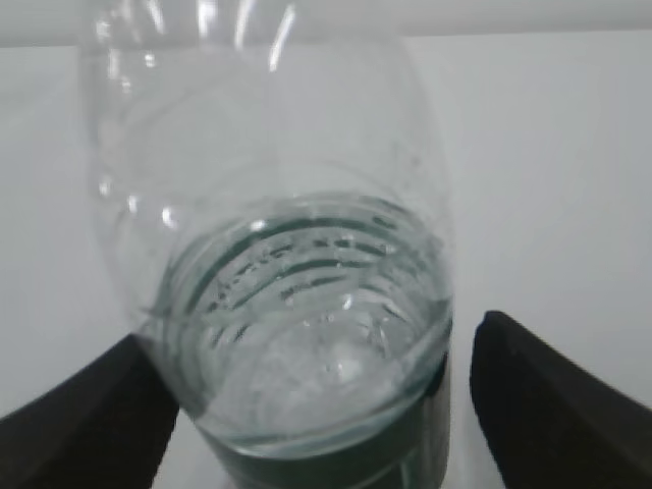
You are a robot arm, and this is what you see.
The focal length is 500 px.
The bottle located at <268, 172> sits 201 mm from the gripper's fingertips.
